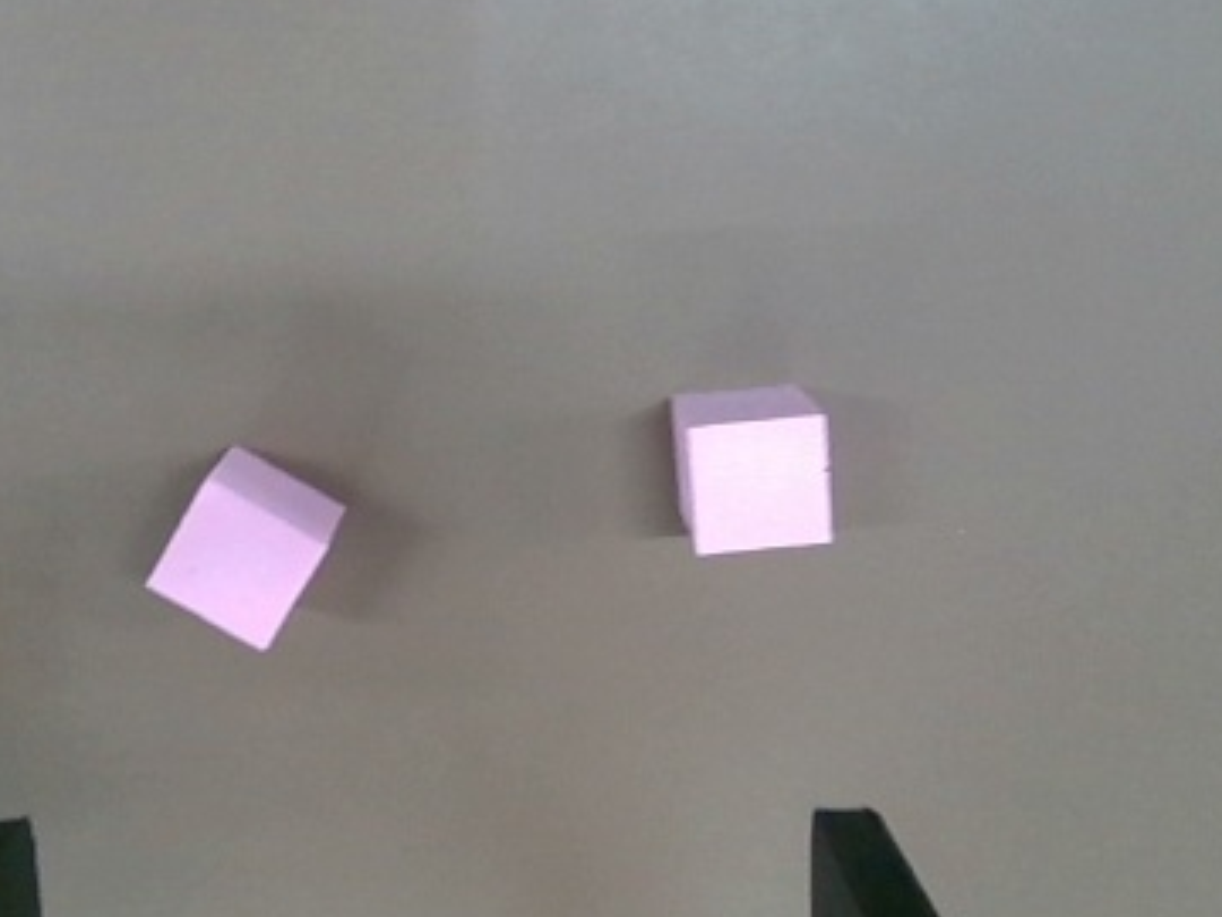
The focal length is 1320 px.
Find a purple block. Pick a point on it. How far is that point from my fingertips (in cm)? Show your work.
Where the fingertips would meet: at (427, 836), depth ≈ 16.4 cm
Purple block: at (252, 538), depth ≈ 59.5 cm
Ahead = object depth − fingertip depth = 59.5 − 16.4 = 43.1 cm
Right of the fingertips ≈ -10.7 cm
Down from the fingertips ≈ 2.2 cm
Distance = √(ahead² + right² + down²) = √(43.1² + (-10.7)² + 2.2²) = 44.5 cm
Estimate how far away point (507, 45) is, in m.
0.609
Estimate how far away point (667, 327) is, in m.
0.635
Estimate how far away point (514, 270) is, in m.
0.630
